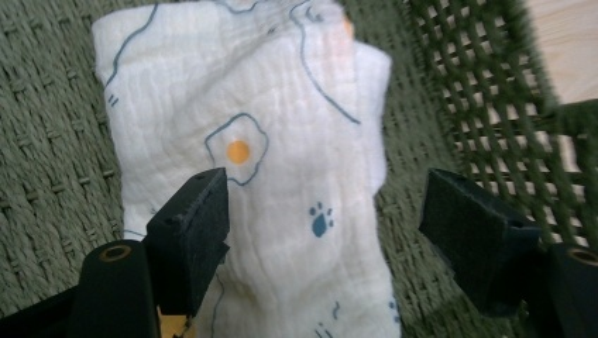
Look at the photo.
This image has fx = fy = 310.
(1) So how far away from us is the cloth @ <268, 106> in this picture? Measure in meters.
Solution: around 0.128 meters
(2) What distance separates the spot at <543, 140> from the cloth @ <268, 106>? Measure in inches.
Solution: around 4.9 inches
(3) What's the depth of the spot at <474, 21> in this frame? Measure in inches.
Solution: around 5.9 inches
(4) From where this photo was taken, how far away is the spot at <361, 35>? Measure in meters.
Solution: around 0.183 meters
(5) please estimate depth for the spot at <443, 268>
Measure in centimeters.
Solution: around 19.0 centimeters
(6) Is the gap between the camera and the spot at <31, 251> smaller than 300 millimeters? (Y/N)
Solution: Y
